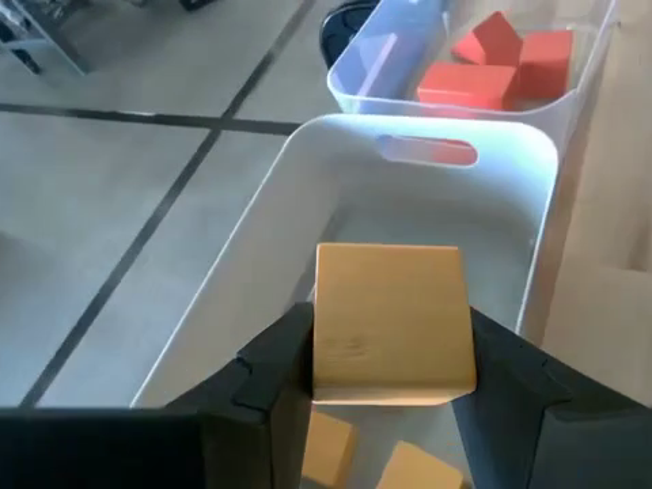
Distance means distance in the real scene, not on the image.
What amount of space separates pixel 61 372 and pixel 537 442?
5.951 ft

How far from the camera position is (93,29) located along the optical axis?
343.4 cm

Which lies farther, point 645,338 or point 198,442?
point 645,338

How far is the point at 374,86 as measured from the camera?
0.303 m

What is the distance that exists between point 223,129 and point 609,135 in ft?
6.440

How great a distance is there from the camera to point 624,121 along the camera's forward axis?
10.82 inches

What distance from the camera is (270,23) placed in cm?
254.0

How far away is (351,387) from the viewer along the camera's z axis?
83 millimetres

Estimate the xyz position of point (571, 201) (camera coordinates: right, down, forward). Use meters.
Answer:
(0.147, -0.026, 0.257)

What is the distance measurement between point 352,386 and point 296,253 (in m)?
0.187

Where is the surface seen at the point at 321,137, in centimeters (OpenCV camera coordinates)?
(-0.2, -6.1, 25.2)

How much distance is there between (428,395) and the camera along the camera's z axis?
0.083 meters

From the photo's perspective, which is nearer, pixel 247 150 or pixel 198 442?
pixel 198 442

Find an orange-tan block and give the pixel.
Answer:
(393, 319)

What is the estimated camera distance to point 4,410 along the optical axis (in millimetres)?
37

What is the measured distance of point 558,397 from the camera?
61 millimetres

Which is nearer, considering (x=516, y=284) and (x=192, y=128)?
(x=516, y=284)

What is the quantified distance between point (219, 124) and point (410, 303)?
2.156 metres
